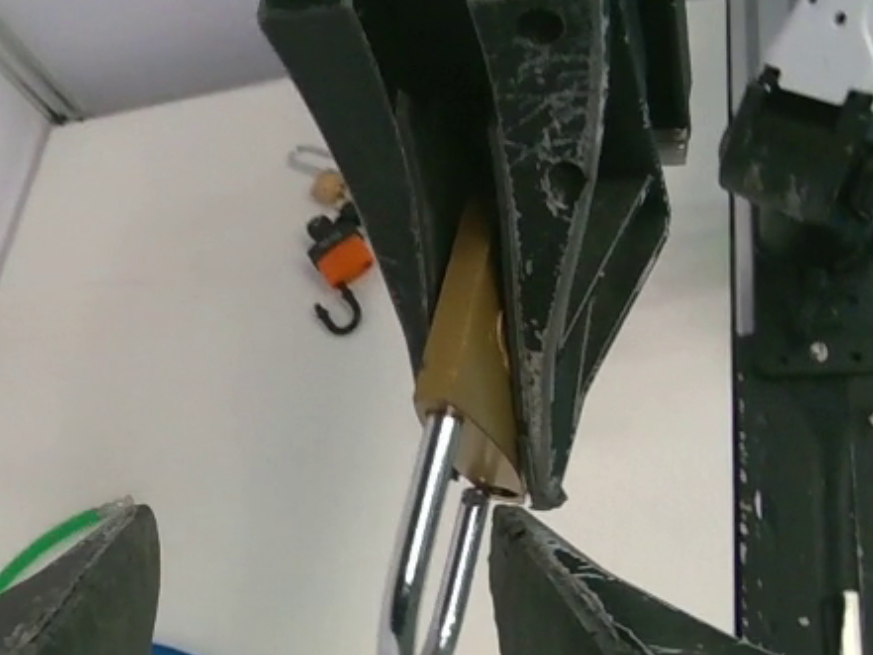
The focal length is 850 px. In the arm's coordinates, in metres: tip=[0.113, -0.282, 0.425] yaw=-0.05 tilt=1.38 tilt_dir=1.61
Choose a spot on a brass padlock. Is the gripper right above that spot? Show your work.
Brass padlock: at (466, 396)
Where the gripper would land: (392, 575)
Error right in the image ≈ 0.020 m
Error up in the image ≈ 0.033 m
Image right, in the arm's axes = (cos(yaw), sin(yaw)) = (cos(-0.05), sin(-0.05)) = (0.999, -0.050)
Image up, in the arm's axes = (-sin(yaw), cos(yaw)) = (0.050, 0.999)
Move = error right × image right + error up × image up = 0.020 × (0.999, -0.050) + 0.033 × (0.050, 0.999) = (0.022, 0.032) m
Target = tip + move = (0.113, -0.282) + (0.022, 0.032) = (0.135, -0.250) m
Length of the move = √(0.022² + 0.032²) = 0.039 m
Lined up (within 0.02 m)? 0.039 ≥ 0.02, so no
